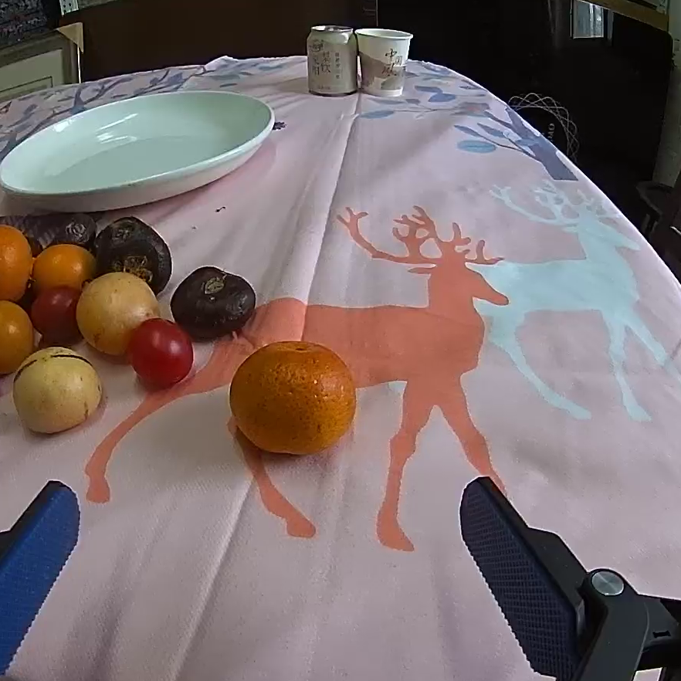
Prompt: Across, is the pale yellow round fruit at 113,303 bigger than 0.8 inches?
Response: Yes.

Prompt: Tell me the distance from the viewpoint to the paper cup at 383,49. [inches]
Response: 18.9 inches.

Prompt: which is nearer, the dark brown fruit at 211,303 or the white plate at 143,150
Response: The dark brown fruit.

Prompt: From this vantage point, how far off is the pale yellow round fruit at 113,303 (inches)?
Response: 8.5 inches.

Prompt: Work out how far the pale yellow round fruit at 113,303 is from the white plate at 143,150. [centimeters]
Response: 27.2 centimeters.

